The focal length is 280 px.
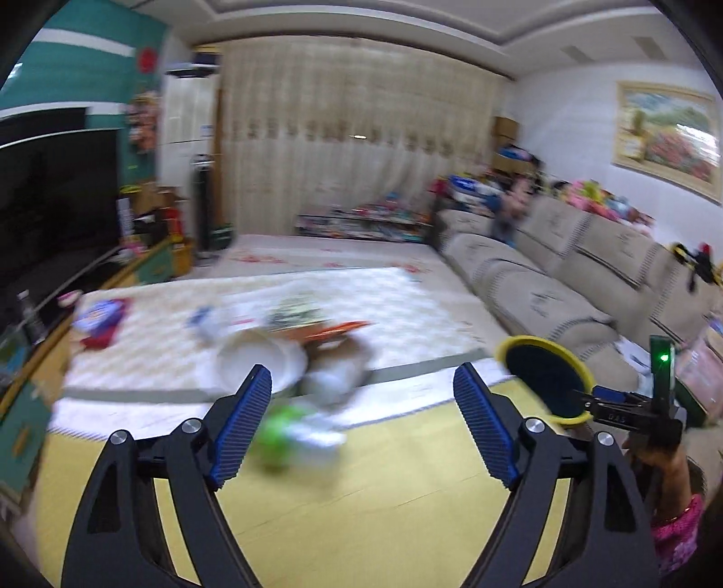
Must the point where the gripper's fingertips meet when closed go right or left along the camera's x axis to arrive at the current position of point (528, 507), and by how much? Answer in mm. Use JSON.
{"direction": "right", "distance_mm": 39}

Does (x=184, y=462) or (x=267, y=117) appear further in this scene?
(x=267, y=117)

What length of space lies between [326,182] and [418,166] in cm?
96.4

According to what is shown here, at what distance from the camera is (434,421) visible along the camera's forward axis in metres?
0.257

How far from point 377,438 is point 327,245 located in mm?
2140

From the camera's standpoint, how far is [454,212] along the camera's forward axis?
7.040 feet

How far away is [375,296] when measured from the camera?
1.517ft

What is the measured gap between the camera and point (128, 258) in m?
1.263

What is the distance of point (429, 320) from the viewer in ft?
1.390

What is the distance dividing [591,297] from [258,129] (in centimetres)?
301.9

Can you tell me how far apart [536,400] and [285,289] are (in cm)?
39.1

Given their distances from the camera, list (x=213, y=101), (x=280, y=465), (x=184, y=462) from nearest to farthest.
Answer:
(x=184, y=462)
(x=280, y=465)
(x=213, y=101)

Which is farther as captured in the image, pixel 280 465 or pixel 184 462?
pixel 280 465

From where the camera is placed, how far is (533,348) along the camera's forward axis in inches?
19.09

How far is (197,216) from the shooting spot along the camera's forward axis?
1.995 metres

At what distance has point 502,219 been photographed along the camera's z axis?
2.042m

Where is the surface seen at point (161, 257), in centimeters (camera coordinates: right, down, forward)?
(-138.2, -28.8, 158.2)

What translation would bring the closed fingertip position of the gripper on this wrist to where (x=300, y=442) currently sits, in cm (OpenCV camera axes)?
(-4.3, 7.1, 5.2)

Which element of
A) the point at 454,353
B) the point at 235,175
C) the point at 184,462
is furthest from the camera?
the point at 235,175

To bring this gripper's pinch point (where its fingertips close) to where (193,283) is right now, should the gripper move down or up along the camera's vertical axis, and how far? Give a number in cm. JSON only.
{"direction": "up", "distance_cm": 5.8}

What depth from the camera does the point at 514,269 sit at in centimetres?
144.4

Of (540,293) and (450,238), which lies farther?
(450,238)

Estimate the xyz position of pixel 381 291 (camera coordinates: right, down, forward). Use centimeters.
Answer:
(3.9, -1.2, 47.4)

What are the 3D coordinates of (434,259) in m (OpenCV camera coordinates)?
(0.622, -0.316, 2.222)

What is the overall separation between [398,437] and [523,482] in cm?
20.8

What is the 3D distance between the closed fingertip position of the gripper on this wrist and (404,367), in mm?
211

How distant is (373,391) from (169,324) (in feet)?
0.983
